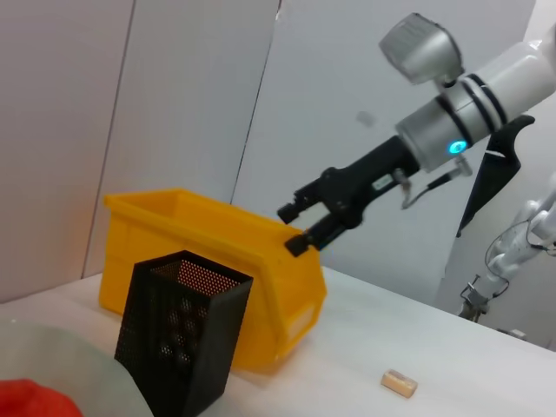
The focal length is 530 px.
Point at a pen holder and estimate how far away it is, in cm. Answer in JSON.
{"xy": [186, 301], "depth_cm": 38.6}
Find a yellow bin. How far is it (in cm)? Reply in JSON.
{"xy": [159, 223], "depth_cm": 50.6}
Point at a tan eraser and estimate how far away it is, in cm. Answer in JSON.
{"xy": [404, 386], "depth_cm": 54.6}
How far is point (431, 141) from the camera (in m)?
0.505
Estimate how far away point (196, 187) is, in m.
0.840
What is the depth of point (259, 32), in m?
0.882
